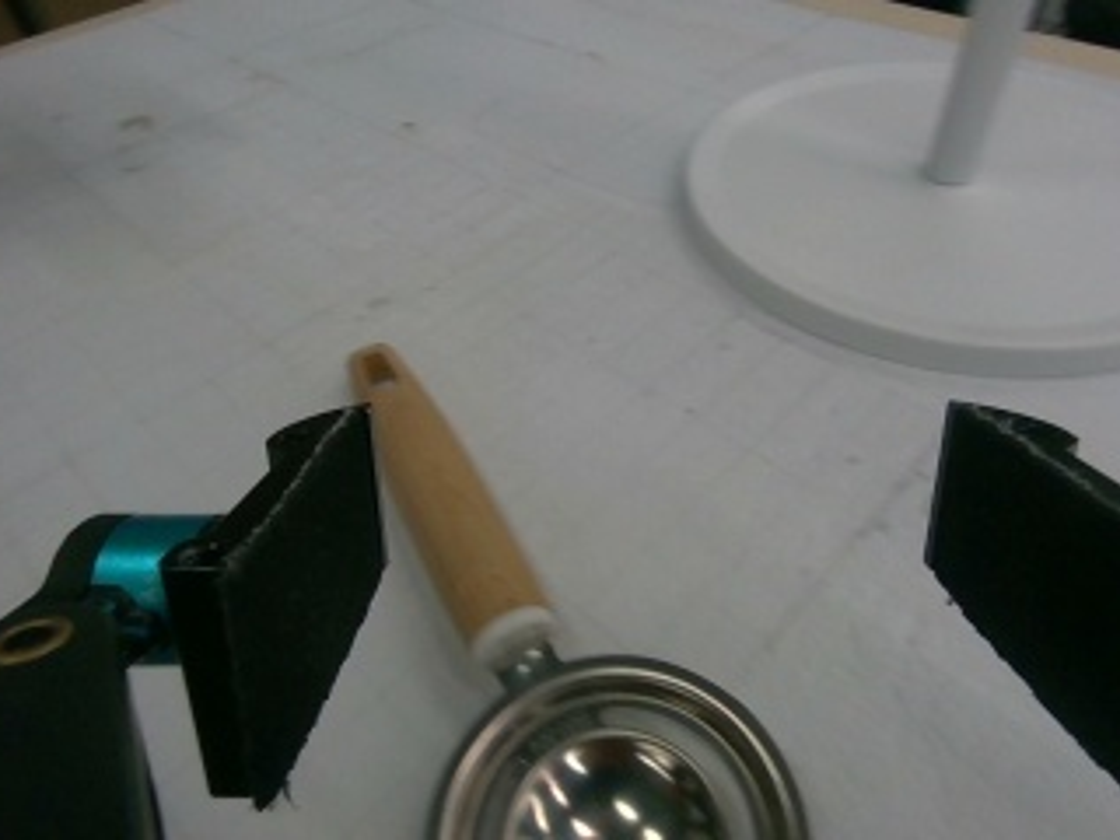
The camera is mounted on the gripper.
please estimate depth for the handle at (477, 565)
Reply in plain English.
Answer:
The z-distance from the camera to the handle at (477, 565) is 17.9 cm.
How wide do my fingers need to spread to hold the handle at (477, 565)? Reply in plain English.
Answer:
Side to side, the width of the handle at (477, 565) is about 2.2 cm.
